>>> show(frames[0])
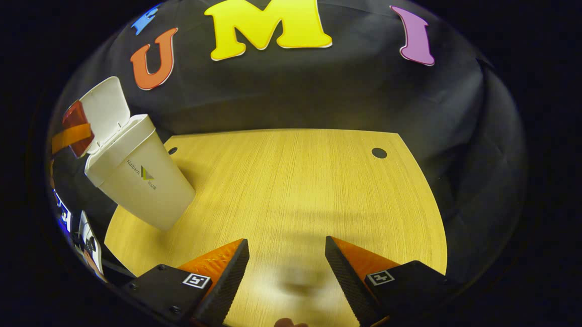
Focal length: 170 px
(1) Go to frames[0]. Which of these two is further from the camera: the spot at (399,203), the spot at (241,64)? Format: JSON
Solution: {"answer": "spot at (241,64)"}
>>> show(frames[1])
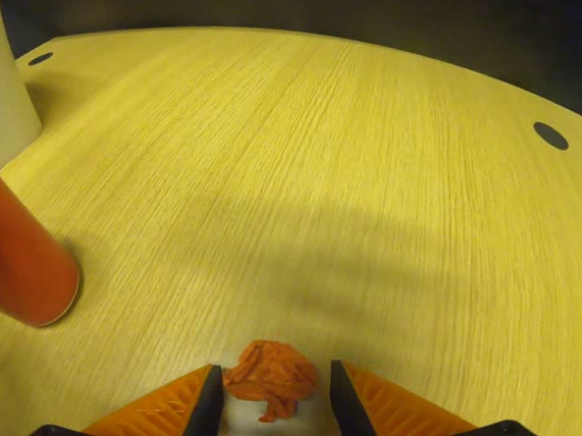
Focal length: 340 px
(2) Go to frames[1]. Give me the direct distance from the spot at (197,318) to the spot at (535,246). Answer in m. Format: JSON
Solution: {"answer_m": 0.242}
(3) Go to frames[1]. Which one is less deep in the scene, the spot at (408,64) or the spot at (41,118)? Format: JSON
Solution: {"answer": "spot at (41,118)"}
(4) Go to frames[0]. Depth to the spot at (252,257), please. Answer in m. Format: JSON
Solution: {"answer_m": 0.271}
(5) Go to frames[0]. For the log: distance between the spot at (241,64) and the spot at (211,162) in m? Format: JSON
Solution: {"answer_m": 0.379}
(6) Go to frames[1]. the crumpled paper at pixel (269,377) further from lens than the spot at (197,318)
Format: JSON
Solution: {"answer": false}
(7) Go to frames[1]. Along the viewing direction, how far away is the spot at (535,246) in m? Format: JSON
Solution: {"answer_m": 0.197}
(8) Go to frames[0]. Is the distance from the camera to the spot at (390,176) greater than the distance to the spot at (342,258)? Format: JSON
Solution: {"answer": true}
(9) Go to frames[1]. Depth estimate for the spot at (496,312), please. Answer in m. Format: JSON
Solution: {"answer_m": 0.166}
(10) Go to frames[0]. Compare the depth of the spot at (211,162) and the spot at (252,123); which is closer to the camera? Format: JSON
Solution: {"answer": "spot at (211,162)"}
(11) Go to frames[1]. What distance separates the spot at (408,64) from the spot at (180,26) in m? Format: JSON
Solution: {"answer_m": 0.383}
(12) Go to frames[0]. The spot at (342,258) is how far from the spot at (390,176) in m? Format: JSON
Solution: {"answer_m": 0.391}
